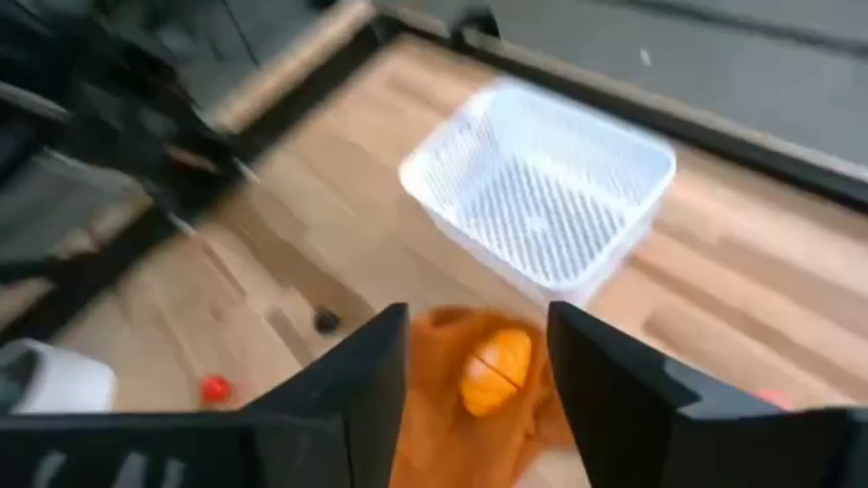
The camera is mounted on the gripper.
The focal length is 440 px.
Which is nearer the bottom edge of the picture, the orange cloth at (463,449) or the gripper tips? the orange cloth at (463,449)
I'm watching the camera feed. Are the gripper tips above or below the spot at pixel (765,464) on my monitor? above
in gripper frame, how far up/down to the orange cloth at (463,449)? down by 21.1 centimeters
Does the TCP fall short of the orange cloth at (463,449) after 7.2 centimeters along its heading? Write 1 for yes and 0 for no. 1
